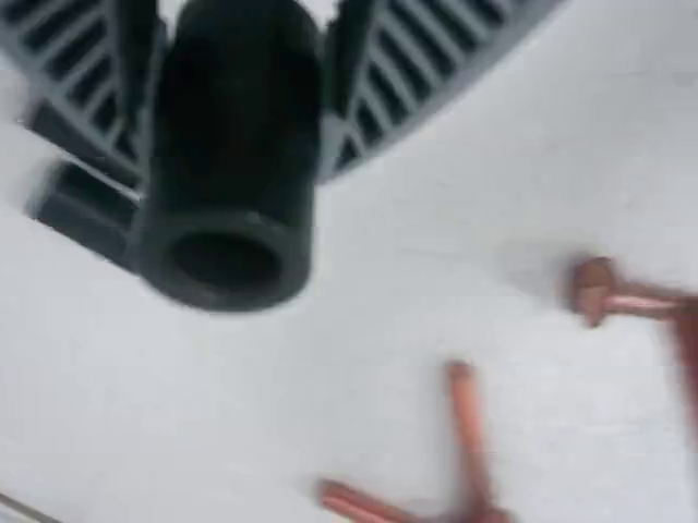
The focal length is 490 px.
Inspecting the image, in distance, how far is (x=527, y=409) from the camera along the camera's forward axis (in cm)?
23.6

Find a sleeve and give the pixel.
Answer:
(233, 165)

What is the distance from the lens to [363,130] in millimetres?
85

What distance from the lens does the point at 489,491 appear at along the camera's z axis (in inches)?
8.52

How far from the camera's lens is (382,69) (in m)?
0.075

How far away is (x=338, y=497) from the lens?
8.79 inches

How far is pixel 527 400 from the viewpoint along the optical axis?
0.783 feet

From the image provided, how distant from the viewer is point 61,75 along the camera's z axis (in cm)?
7.5
